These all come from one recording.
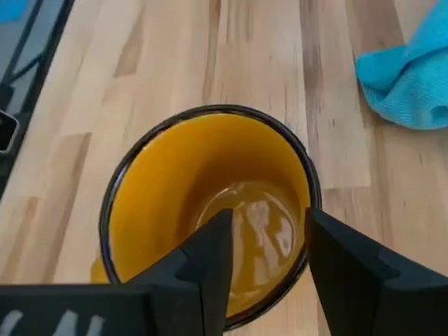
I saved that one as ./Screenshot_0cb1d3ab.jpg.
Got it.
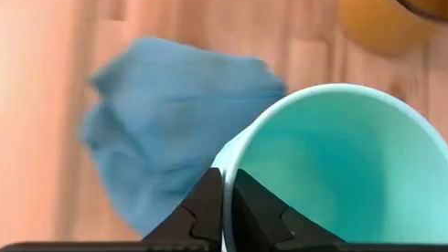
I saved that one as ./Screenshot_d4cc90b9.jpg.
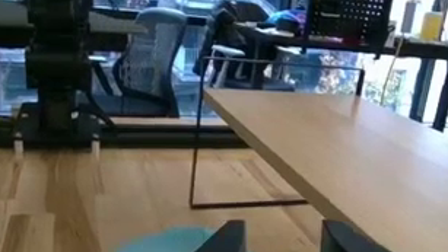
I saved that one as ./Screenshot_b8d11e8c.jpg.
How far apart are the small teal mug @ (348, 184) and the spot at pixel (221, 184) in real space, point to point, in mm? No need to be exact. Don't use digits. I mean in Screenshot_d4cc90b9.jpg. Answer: eighty-one millimetres
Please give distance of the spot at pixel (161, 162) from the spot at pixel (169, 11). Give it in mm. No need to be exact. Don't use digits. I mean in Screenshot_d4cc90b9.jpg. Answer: one hundred seventy millimetres
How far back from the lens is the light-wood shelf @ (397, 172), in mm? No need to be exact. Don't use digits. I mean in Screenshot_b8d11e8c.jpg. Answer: three hundred eighteen millimetres
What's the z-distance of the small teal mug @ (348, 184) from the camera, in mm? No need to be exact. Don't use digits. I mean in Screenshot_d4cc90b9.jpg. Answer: one hundred forty-five millimetres
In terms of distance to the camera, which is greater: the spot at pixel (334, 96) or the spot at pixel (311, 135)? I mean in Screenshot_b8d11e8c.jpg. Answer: the spot at pixel (334, 96)
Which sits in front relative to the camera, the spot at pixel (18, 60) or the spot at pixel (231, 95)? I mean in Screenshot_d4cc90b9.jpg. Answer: the spot at pixel (231, 95)
